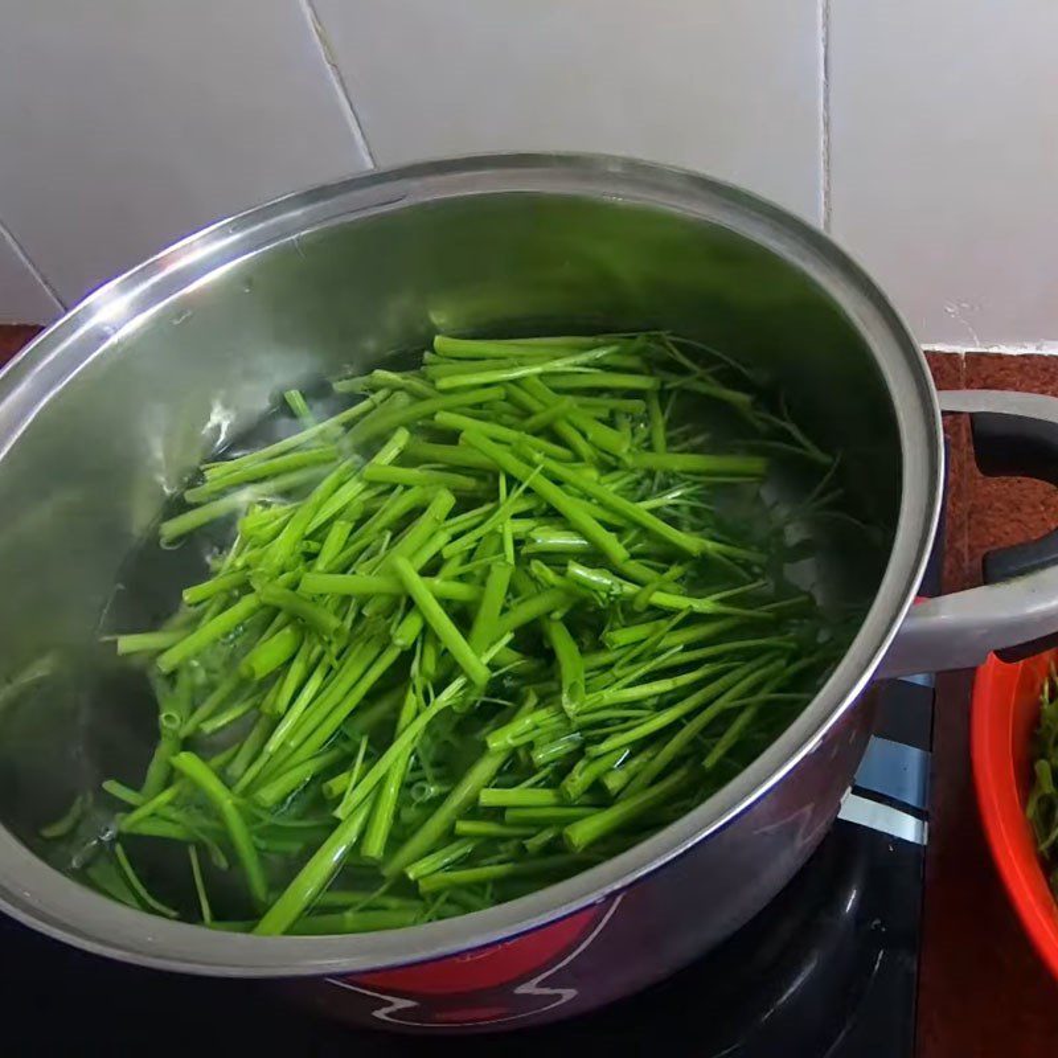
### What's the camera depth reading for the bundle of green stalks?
0.461 meters.

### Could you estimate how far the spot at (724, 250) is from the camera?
0.470 meters.

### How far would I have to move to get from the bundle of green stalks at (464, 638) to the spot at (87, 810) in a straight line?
0.108 meters.

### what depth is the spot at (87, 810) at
0.476 meters.

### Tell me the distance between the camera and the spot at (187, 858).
0.460 meters.

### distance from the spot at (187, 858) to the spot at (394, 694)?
0.065 meters.

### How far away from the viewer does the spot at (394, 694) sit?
0.467 meters.

